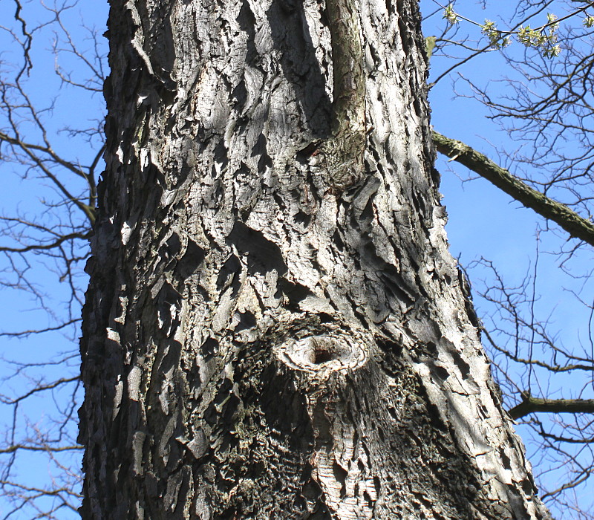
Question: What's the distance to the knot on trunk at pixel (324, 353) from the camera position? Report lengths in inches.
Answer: 52.9

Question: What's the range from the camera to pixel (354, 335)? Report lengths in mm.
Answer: 1368

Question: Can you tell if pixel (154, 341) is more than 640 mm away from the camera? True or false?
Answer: true

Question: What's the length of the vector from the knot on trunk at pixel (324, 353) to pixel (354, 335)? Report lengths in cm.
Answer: 6.1

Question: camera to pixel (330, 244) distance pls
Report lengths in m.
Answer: 1.498

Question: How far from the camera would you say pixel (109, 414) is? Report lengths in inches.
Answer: 57.4

